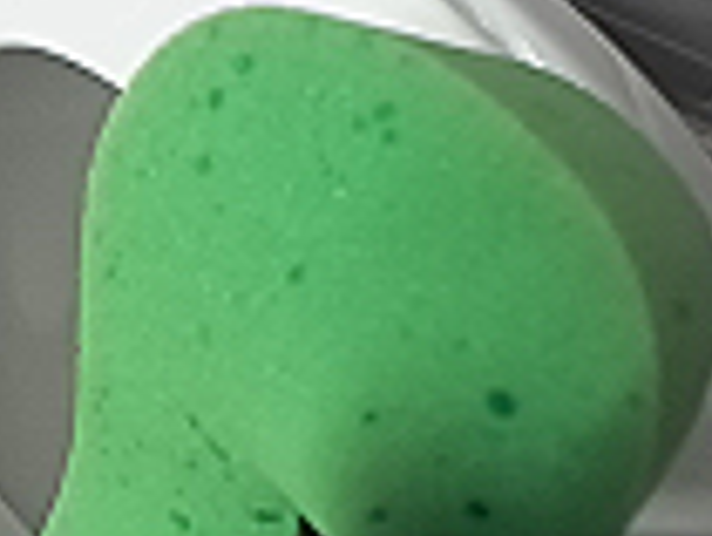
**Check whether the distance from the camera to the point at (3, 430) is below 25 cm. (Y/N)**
N

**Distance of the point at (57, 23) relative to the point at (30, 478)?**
Roughly 26 cm.

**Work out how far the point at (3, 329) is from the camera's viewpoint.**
Somewhere near 36 cm.

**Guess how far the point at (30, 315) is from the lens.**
About 38 cm from the camera.

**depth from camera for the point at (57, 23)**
Close to 20 cm.

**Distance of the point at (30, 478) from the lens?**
Roughly 32 cm.

